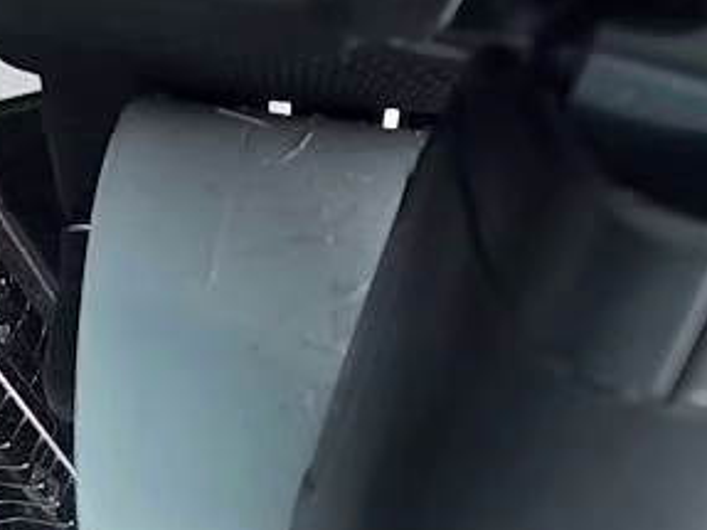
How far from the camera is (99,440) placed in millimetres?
85

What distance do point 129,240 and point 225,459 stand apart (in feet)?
0.090

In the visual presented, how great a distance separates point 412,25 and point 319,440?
0.045 metres

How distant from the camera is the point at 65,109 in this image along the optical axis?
100 mm

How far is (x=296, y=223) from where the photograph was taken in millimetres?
88

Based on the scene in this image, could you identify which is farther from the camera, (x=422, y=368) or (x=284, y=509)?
(x=284, y=509)

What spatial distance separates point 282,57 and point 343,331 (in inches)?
1.21

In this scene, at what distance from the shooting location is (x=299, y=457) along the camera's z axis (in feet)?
0.281

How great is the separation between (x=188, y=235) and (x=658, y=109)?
5.3cm

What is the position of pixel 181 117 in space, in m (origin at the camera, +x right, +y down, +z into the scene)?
(-0.021, -0.018, 0.094)

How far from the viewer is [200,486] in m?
0.085

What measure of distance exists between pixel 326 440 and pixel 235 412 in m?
0.013

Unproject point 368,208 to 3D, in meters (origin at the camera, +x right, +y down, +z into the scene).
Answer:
(0.002, -0.007, 0.089)

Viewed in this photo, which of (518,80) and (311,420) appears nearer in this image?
(518,80)

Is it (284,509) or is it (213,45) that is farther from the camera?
(284,509)

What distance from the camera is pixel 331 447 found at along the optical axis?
0.241 feet

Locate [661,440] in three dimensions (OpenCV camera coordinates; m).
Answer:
(0.021, 0.012, 0.052)

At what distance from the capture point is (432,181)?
6.1cm

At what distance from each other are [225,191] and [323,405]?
2.8 cm

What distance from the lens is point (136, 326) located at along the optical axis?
8.5cm

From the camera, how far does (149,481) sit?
0.085 meters
